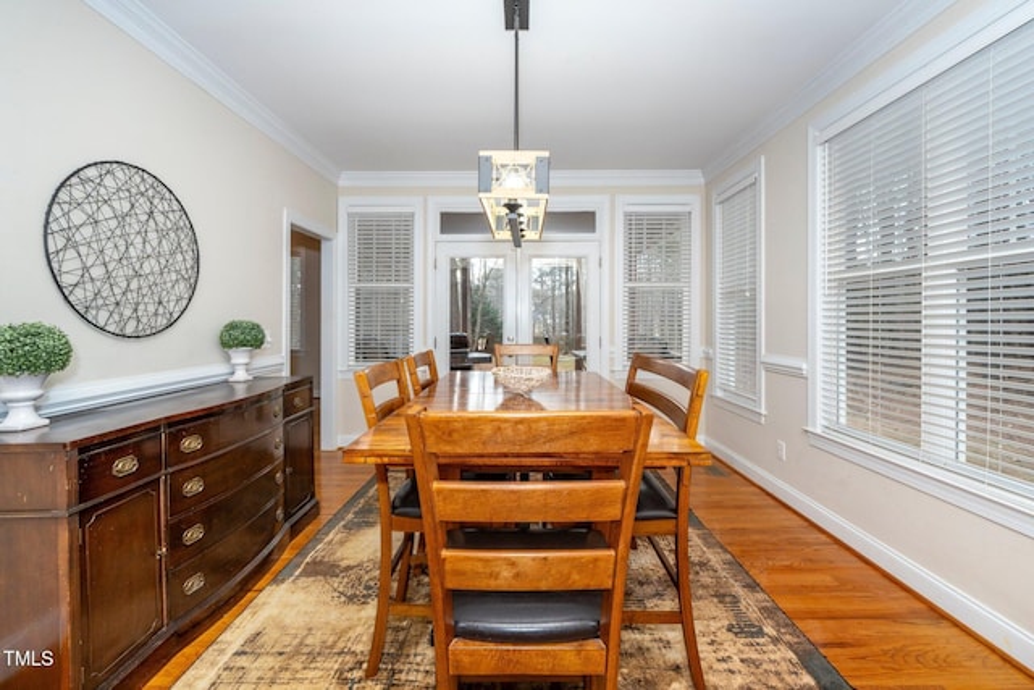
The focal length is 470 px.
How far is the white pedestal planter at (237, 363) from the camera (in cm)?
259.8
